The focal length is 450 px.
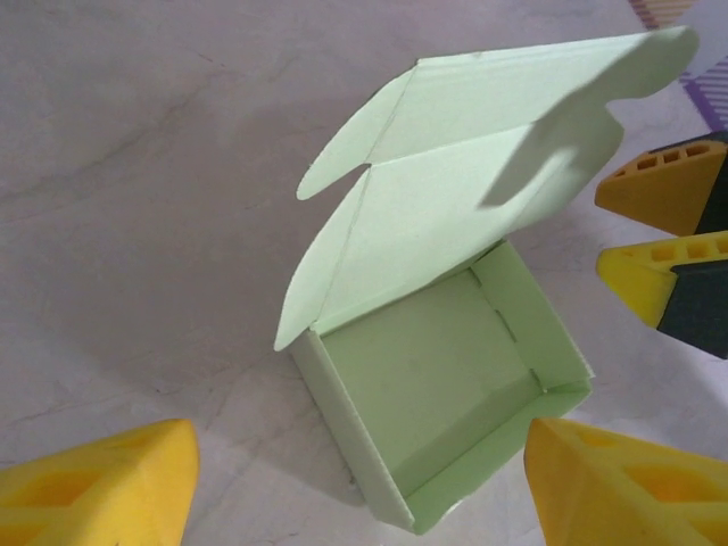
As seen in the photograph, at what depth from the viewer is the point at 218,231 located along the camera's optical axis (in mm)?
260

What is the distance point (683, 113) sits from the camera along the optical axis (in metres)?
0.545

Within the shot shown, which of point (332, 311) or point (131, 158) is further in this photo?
point (131, 158)

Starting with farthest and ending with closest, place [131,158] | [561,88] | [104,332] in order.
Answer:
[131,158]
[104,332]
[561,88]

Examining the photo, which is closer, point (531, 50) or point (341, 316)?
point (531, 50)

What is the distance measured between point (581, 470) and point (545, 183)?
0.202 m

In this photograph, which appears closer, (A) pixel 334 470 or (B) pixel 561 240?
(A) pixel 334 470

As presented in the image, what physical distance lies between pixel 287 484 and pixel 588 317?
26.1 cm

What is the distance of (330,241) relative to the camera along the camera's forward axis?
0.507ft

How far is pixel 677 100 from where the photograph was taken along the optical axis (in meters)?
0.550

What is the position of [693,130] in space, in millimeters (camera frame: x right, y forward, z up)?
(409, 538, 176)

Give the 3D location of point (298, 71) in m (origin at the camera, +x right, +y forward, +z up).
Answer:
(-0.044, 0.329, 0.151)

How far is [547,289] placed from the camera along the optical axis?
34.4cm

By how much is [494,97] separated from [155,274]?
7.42 inches

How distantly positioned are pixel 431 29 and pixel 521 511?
39.9cm

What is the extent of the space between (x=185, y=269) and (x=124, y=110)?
0.107 meters

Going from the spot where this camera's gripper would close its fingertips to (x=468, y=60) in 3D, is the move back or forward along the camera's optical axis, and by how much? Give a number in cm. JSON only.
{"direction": "forward", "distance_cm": 2.3}

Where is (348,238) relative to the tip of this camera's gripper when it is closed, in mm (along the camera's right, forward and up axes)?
(-4, 75, 49)

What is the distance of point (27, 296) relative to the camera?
8.33 inches

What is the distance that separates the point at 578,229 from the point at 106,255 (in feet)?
1.178

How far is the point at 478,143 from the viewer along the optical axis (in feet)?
0.539

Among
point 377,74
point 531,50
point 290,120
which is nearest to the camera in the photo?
point 531,50

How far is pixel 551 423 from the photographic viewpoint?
84 mm

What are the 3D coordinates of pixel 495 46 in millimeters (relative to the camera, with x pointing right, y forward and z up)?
(137, 440, 227)

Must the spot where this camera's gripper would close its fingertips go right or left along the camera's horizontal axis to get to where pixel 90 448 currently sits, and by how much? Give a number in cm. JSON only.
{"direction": "left", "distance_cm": 4.7}

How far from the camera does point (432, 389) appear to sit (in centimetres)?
27.5

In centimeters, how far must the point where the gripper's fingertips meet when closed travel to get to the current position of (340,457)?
16.0
